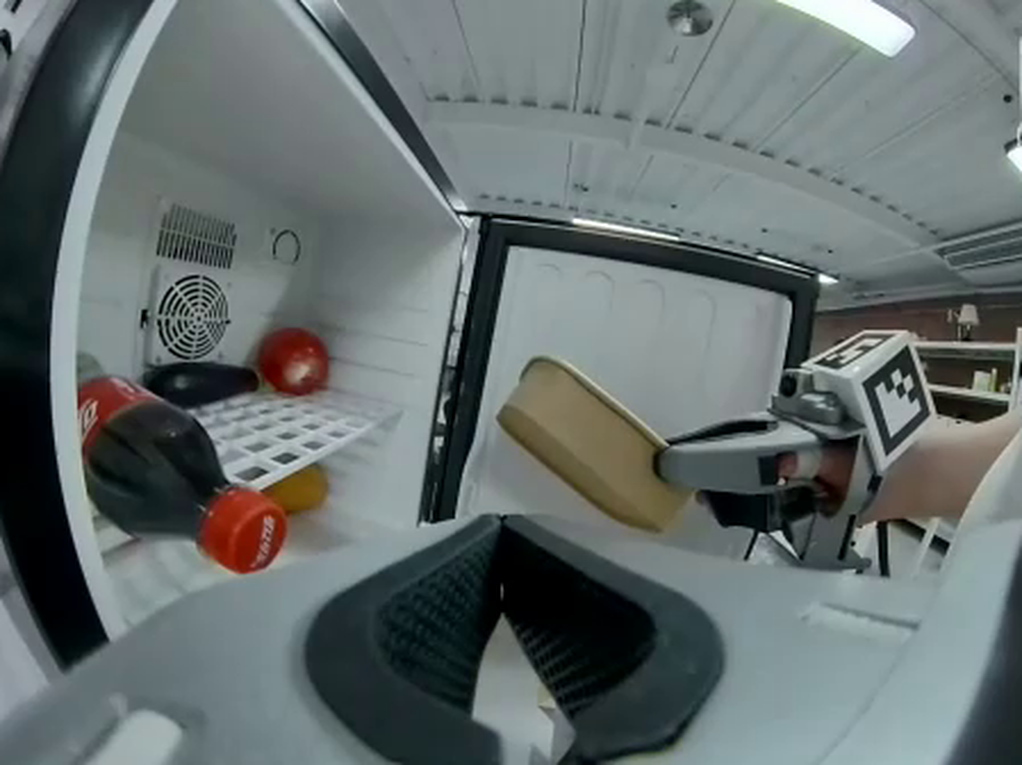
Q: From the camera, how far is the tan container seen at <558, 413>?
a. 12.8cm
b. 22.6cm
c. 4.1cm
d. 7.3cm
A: b
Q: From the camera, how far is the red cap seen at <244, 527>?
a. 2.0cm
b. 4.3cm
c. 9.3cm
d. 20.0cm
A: c
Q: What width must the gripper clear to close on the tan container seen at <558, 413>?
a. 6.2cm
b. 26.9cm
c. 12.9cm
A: a
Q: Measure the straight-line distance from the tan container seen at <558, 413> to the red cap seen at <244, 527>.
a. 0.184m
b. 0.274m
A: a
